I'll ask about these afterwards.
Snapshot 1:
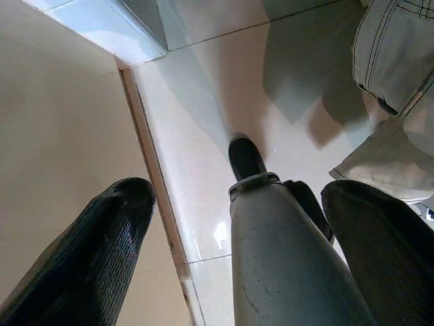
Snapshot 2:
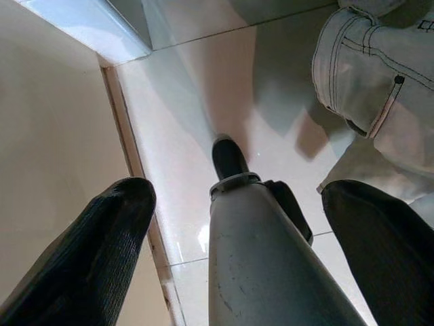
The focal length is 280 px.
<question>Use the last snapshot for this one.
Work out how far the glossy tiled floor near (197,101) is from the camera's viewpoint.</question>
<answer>about 60.7 centimetres</answer>
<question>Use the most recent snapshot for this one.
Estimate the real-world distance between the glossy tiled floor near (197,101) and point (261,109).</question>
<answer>about 14.0 centimetres</answer>
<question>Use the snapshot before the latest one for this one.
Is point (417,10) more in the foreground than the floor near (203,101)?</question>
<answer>yes</answer>
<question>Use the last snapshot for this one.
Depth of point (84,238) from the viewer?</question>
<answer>about 6.4 centimetres</answer>
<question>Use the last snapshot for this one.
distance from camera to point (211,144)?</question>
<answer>about 62.4 centimetres</answer>
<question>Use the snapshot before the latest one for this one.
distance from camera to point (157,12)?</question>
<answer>about 57.2 centimetres</answer>
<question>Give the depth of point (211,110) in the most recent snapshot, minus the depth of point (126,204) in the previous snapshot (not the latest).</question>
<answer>53.1 centimetres</answer>
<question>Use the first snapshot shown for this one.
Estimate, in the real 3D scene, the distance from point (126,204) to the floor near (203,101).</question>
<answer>about 55.4 centimetres</answer>
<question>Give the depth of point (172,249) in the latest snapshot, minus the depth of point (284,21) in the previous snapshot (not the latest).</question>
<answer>10.9 centimetres</answer>
